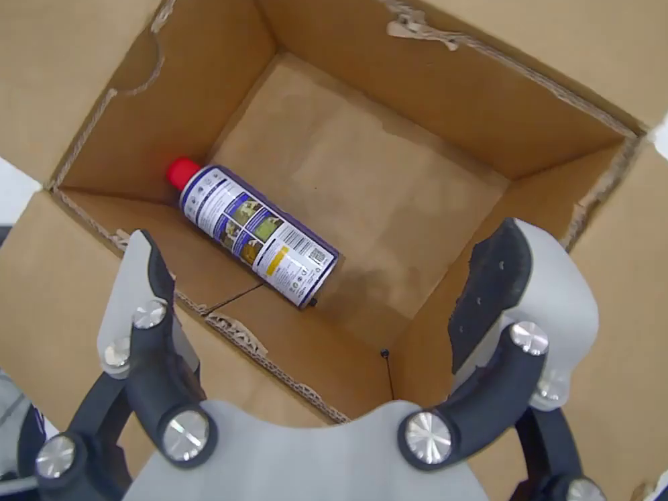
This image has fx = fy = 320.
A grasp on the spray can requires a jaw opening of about 6.0 centimeters.
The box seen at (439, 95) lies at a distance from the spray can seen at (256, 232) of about 19.4 centimeters.
